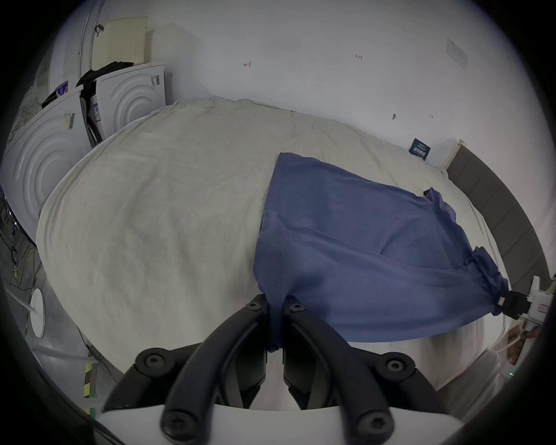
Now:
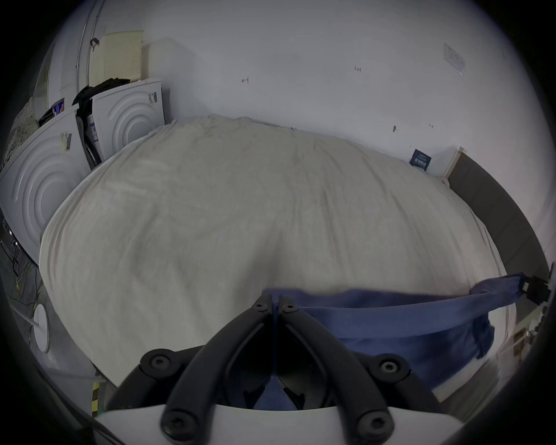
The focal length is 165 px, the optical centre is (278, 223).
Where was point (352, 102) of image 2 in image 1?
[353, 88]
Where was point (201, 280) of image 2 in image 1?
[193, 227]
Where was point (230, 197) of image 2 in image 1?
[227, 160]
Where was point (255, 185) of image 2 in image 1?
[253, 151]
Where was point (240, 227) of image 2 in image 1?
[236, 183]
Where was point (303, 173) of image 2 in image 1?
[300, 145]
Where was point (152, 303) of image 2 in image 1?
[142, 250]
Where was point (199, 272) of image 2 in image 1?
[191, 220]
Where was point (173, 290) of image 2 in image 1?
[164, 237]
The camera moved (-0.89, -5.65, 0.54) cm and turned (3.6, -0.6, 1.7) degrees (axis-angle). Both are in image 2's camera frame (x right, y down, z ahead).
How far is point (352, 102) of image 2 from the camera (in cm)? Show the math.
Match in image 1: (353, 88)
Lens distortion: too large to triangulate
Depth by eye ≈ 74.5 cm
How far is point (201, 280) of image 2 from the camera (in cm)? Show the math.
Match in image 1: (193, 227)
Lens distortion: too large to triangulate
Depth by eye ≈ 20.3 cm
